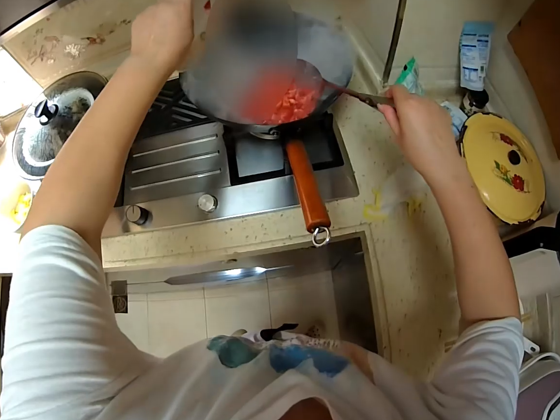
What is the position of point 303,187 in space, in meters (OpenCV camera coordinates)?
(0.031, -0.029, 0.387)

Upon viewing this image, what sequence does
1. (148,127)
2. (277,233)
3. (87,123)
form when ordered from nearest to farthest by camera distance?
(87,123)
(277,233)
(148,127)

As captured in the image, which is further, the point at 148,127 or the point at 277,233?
the point at 148,127

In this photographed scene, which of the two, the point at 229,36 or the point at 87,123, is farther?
the point at 229,36

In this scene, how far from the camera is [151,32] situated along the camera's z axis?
0.873 feet

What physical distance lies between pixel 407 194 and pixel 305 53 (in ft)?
1.130

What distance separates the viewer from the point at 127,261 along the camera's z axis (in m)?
0.576

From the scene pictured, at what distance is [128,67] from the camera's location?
0.261 m

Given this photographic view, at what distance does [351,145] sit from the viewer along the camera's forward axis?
0.651 metres

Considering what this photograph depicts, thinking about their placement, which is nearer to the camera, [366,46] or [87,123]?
[87,123]

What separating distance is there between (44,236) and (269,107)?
0.470 m

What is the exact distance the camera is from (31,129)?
0.501 metres

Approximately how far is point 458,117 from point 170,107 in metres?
0.751

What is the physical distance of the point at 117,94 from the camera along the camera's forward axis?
0.250 metres

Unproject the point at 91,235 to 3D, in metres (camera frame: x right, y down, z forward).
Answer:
(-0.173, 0.026, 0.237)

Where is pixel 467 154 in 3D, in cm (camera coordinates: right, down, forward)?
(37.1, -9.8, 48.8)

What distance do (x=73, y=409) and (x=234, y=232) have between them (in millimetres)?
488

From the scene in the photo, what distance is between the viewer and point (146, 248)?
1.933 ft

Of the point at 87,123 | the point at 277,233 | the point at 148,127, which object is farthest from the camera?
the point at 148,127

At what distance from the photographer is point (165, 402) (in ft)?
0.574

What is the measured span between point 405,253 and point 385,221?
0.256 feet

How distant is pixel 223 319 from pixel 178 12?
1.284 metres

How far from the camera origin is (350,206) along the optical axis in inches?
23.81
